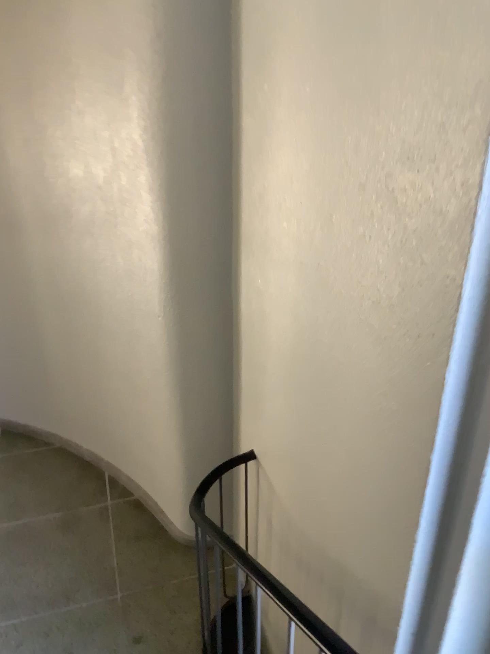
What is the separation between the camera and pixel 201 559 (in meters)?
1.95

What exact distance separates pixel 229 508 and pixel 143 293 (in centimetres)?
117

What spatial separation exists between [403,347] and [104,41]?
6.28 feet

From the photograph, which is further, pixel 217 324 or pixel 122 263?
pixel 122 263

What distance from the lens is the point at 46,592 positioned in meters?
2.82

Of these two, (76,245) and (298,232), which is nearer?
(298,232)

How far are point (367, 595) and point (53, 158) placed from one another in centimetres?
253

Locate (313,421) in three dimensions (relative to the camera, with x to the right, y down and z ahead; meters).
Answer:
(0.22, 0.32, 1.71)

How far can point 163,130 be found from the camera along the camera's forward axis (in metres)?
2.18

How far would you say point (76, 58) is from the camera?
8.15 feet

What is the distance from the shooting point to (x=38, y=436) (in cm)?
400

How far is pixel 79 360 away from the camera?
3457mm

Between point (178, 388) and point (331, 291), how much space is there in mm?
1395

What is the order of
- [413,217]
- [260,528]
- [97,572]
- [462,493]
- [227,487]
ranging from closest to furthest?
[413,217] → [462,493] → [260,528] → [227,487] → [97,572]

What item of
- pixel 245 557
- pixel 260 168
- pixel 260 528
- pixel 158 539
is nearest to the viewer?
pixel 245 557

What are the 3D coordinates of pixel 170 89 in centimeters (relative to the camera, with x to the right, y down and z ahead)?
(-28, -89, 211)

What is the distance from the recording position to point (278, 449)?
6.89ft

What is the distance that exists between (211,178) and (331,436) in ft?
3.96

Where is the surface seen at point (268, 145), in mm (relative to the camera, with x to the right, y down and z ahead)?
(80, -581, 1819)

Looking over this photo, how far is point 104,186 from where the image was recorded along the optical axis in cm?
265

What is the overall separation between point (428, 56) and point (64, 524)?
3147mm

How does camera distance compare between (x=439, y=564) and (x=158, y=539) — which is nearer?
(x=439, y=564)

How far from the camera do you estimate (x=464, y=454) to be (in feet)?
3.65
